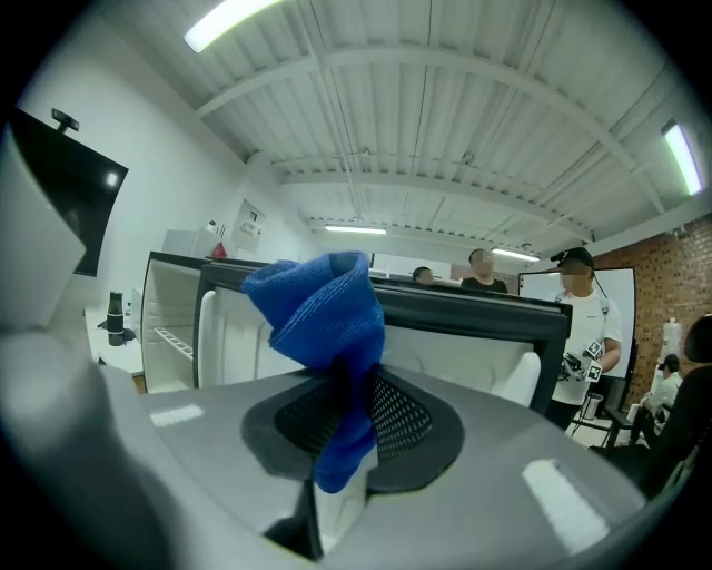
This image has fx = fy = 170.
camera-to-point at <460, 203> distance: 7.4 ft.
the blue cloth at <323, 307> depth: 0.3 ft.
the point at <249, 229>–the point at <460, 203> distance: 10.1 ft.
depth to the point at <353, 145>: 5.4 ft.
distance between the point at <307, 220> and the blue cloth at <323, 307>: 13.9 ft.
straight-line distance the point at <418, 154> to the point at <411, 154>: 0.3 ft.
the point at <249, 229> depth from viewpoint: 6.4 ft.
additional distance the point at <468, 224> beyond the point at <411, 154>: 3.7 ft.
